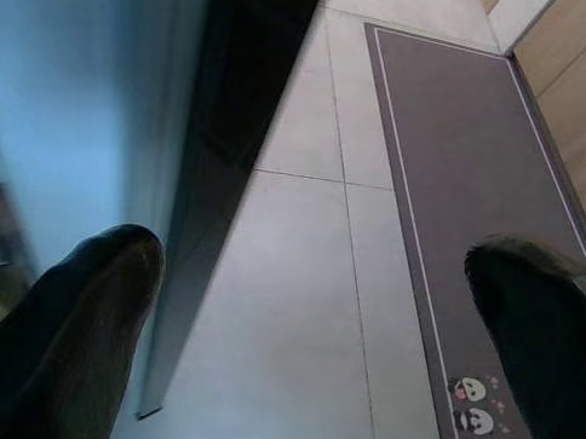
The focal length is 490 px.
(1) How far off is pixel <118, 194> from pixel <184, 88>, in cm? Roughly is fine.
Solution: My estimate is 6 centimeters.
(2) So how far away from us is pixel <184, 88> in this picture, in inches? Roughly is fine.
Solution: Its depth is about 5 inches.
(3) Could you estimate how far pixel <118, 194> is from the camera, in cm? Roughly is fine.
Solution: It's about 17 centimeters away.
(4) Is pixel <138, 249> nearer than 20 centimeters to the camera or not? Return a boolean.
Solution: true
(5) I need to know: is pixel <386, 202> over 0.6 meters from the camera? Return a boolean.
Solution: true
